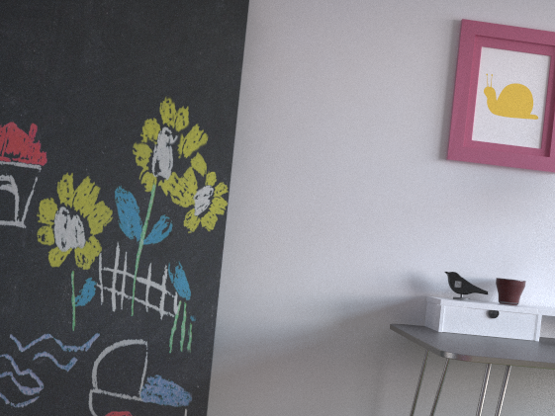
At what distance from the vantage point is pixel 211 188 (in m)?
2.59

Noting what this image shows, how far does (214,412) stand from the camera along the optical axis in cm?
268

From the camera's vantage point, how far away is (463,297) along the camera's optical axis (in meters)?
2.66

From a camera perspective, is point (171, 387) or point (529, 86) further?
point (529, 86)

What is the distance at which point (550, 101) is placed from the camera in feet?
9.05

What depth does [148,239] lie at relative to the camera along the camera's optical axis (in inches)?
101

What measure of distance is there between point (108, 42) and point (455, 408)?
1.53 m

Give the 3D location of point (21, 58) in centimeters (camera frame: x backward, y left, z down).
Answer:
(-262, 73, -42)

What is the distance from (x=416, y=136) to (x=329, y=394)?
854 millimetres

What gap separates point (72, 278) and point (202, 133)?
0.56 metres

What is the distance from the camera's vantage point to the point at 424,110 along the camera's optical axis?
2.75 metres

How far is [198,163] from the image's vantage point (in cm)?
260

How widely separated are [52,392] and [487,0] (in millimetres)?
1769

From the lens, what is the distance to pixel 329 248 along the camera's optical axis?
2.72 metres

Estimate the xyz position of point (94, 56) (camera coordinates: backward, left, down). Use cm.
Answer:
(-263, 52, -43)

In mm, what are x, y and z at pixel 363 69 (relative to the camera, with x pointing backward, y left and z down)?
(-2751, -269, -428)

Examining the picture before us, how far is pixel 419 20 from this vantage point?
2765mm

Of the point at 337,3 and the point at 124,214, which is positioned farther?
the point at 337,3

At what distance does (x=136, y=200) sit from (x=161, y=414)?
0.62 meters

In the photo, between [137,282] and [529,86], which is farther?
[529,86]

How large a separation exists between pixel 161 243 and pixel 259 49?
0.67 meters
